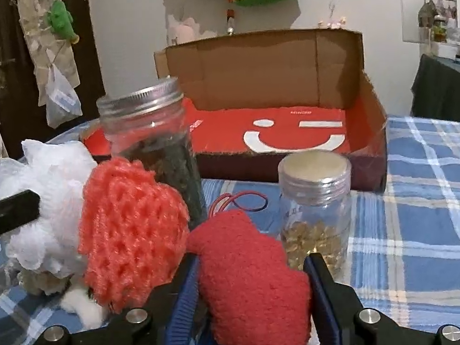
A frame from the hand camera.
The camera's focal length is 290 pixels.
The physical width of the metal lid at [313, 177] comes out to thirty-eight millimetres.
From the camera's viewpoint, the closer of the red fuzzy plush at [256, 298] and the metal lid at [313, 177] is the red fuzzy plush.
